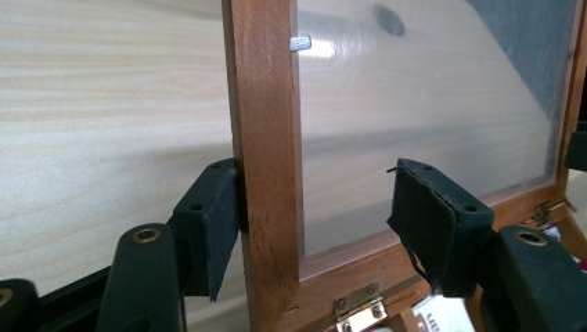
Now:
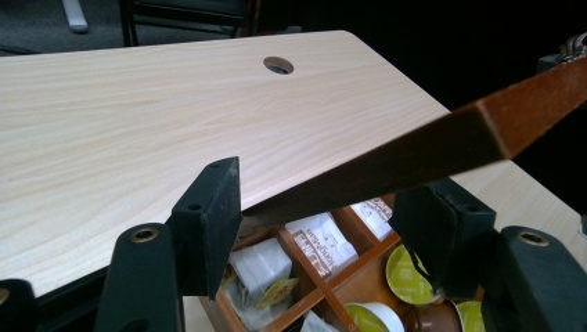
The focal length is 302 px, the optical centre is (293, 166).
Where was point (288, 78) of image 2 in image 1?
[397, 43]
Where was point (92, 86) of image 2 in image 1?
out of view
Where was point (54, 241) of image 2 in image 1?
[12, 222]
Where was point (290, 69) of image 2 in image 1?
[401, 32]
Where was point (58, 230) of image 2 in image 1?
[25, 202]
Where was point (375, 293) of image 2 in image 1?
out of view
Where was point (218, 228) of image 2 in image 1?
on the gripper
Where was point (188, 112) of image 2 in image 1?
hidden
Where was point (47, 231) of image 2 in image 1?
[4, 200]
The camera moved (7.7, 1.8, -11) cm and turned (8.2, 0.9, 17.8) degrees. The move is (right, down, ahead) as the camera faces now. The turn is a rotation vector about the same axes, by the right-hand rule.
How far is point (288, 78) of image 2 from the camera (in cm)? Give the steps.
In image 1: (397, 43)
Lens distortion: small
Corrected for the turn = (397, 43) rotated by (-8.2, -0.9, -17.8) degrees = (353, 67)
Disparity in x = 353 - 288 = 65 px
Pixels from centre = 353 - 293 = 60 px
Depth = (focal length · move right - pixels from centre · move ahead) / disparity = (302 · 7.7 - 60 · (-11)) / 65 = (2325.4 - (-660)) / 65 = 2985.4 / 65 = 45.9 cm
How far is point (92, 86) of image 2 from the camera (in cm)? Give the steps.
In image 1: out of view, so can't triangulate
Estimated depth ≈ 33.5 cm
